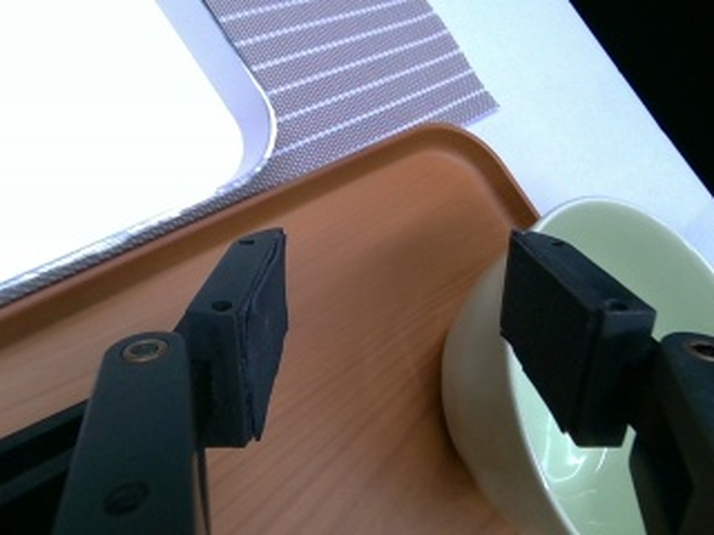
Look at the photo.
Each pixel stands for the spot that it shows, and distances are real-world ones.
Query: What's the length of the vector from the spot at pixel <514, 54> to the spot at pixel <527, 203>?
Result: 11.5 cm
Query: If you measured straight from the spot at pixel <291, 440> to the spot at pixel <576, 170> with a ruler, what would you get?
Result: 21.9 cm
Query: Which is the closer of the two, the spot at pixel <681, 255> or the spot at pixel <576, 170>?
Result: the spot at pixel <681, 255>
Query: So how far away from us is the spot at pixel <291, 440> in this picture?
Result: 15.6 cm
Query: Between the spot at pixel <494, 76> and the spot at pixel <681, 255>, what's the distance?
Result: 14.6 cm
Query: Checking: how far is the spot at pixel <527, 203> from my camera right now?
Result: 22.7 cm
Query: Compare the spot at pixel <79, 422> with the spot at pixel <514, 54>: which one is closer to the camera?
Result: the spot at pixel <79, 422>
